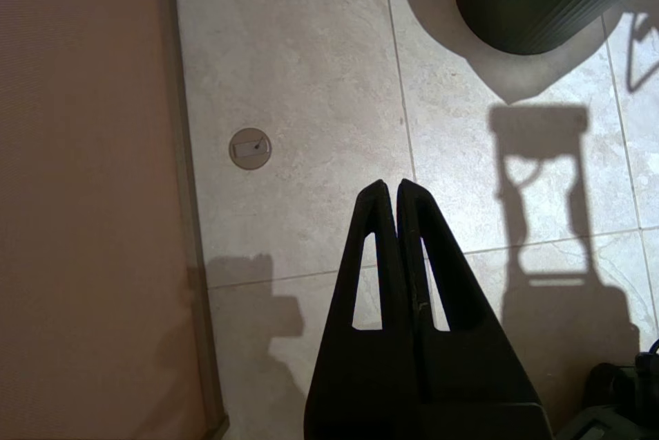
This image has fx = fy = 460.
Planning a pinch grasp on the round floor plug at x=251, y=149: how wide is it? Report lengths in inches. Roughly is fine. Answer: 2
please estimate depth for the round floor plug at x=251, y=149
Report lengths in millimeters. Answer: 630
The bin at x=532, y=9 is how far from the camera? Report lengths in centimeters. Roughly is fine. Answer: 52
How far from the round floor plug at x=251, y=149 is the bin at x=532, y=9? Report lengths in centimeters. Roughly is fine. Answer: 39
